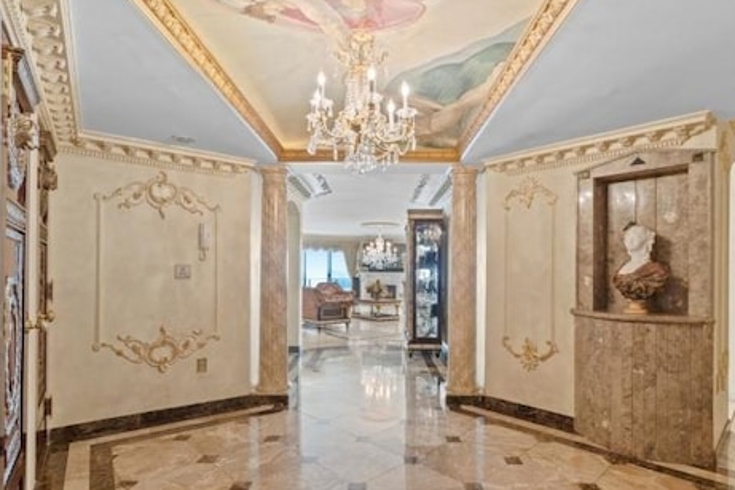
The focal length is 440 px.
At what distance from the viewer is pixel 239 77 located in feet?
10.9

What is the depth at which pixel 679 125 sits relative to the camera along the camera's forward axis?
3394mm

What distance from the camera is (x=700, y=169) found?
3250 mm

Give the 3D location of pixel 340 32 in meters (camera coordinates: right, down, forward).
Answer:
(-0.16, -1.29, 2.80)

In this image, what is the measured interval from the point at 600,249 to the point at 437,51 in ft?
7.24

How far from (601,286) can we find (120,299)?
14.2 feet

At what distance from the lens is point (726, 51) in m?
2.51

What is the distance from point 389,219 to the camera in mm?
11340

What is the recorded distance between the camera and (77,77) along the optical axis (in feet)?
9.26

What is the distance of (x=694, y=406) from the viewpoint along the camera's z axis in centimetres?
309

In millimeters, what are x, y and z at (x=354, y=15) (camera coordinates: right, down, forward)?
(-69, -1317, 2640)

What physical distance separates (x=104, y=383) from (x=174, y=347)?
64 centimetres

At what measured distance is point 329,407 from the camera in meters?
4.58

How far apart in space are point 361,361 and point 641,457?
4.35 meters

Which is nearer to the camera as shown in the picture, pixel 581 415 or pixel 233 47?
pixel 233 47

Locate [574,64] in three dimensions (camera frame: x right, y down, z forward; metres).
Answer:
(1.25, -1.07, 2.69)

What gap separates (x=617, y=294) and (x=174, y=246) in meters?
4.12

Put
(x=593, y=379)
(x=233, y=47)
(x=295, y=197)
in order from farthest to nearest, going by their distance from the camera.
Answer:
(x=295, y=197) > (x=593, y=379) > (x=233, y=47)

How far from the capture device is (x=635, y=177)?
12.2 feet

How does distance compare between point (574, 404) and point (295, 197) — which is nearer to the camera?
point (574, 404)

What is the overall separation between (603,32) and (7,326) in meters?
3.14

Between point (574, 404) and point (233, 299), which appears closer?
point (574, 404)

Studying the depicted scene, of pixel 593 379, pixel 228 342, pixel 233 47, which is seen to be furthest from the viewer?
pixel 228 342
